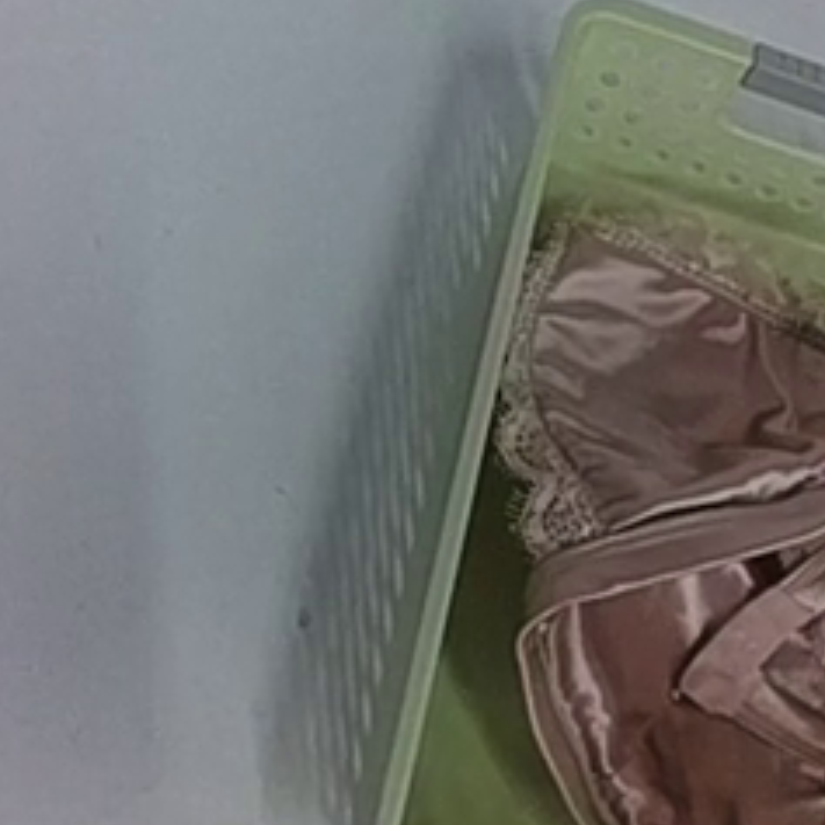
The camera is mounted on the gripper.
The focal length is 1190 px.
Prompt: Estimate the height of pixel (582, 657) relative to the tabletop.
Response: approximately 1.9 inches

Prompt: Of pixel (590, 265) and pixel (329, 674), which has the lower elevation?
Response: pixel (329, 674)

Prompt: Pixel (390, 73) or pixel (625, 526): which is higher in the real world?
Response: pixel (625, 526)

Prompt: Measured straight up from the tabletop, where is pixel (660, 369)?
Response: approximately 0.8 inches

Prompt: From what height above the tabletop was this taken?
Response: approximately 14.5 inches

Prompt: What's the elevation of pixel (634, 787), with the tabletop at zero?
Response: approximately 1.6 inches

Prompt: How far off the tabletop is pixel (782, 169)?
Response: approximately 1.6 inches

